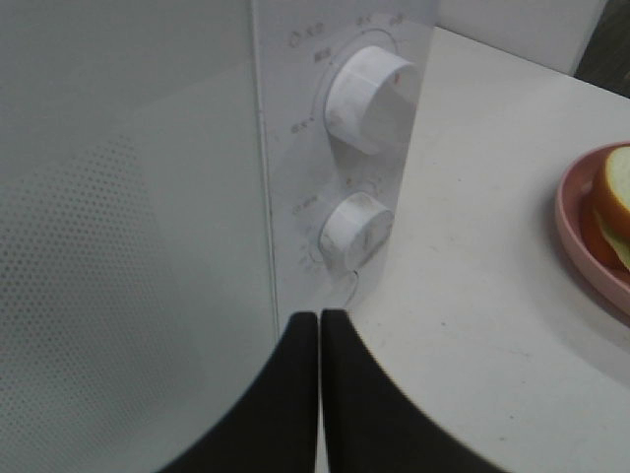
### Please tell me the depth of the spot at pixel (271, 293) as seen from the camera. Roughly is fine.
24 centimetres

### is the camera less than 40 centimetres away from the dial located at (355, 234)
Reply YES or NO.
YES

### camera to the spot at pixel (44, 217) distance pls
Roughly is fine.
13 centimetres

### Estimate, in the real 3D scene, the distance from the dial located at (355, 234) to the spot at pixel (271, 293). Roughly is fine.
5 centimetres

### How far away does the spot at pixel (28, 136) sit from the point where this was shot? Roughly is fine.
12 centimetres

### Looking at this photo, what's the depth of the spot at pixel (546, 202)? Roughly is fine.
45 centimetres

